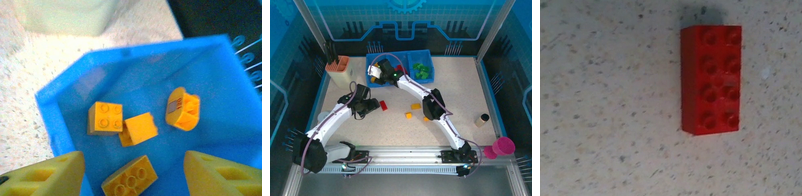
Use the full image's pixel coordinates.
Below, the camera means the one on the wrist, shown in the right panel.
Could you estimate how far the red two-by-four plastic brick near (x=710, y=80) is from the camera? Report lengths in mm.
183 mm

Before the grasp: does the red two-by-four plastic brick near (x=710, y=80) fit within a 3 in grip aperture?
Yes

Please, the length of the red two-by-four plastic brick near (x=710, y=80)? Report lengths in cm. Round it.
6 cm

